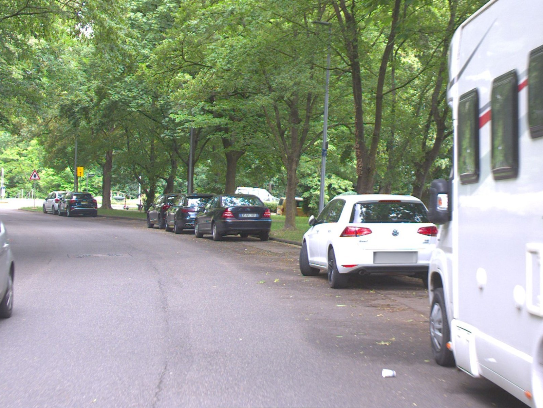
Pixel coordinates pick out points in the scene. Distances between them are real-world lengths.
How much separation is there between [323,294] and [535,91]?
10.7m

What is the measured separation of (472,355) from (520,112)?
1881 millimetres

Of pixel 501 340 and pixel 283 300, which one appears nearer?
pixel 501 340

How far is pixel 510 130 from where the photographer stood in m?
7.28

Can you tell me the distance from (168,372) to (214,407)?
155 cm

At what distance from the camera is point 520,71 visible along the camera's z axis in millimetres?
6947

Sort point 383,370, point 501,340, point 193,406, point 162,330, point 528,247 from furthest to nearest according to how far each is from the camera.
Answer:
point 162,330
point 383,370
point 193,406
point 501,340
point 528,247

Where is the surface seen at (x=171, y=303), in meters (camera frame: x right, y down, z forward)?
(-1.35, 1.33, 15.63)

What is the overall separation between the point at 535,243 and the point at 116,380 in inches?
158

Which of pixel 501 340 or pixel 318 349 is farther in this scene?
pixel 318 349

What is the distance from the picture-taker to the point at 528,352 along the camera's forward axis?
679 cm

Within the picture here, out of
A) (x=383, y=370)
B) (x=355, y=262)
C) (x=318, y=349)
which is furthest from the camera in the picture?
(x=355, y=262)

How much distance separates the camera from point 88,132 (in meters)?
75.3

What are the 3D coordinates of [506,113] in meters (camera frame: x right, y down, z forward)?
(1.45, -0.56, 7.20)

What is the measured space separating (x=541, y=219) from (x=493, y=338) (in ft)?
4.78

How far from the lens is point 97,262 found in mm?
24713

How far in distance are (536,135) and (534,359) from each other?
1275 mm

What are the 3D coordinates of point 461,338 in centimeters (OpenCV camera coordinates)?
(138, 96, 843)

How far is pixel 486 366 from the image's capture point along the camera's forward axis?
7881 millimetres

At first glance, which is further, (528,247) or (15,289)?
(15,289)

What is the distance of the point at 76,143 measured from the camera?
7677 cm

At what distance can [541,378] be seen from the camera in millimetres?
6322

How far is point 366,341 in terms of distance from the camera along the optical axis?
38.8 ft
